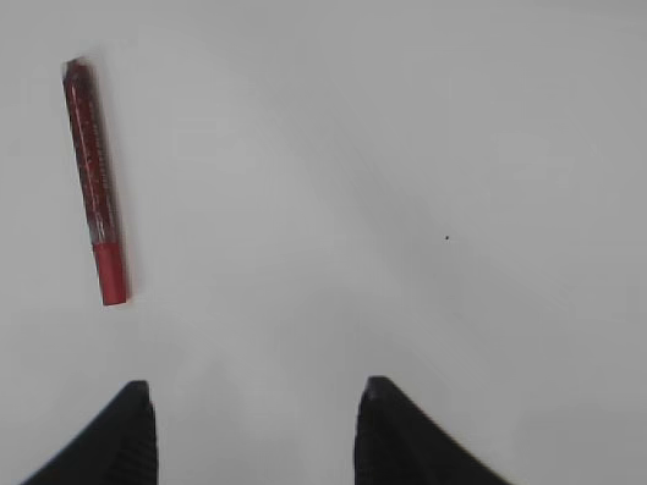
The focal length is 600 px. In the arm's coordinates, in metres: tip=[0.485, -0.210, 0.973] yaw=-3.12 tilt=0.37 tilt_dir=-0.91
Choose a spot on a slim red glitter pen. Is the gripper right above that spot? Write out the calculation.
Slim red glitter pen: pixel (77, 80)
Spot straight below the gripper: (329, 272)
Gap right in the picture ≈ -0.130 m
Gap up in the picture ≈ 0.098 m
Picture right, in the arm's axes = (cos(yaw), sin(yaw)) = (cos(-3.12), sin(-3.12)) = (-1.000, -0.022)
Picture up, in the arm's axes = (-sin(yaw), cos(yaw)) = (0.022, -1.000)
Move = gap right × picture right + gap up × picture up = -0.130 × (-1.000, -0.022) + 0.098 × (0.022, -1.000) = (0.132, -0.095) m
New position = tip + move = (0.485, -0.210) + (0.132, -0.095) = (0.617, -0.305) m
Length of the move = √(0.132² + (-0.095)²) = 0.163 m
Lined up (within 0.02 m)? 0.163 ≥ 0.02, so no
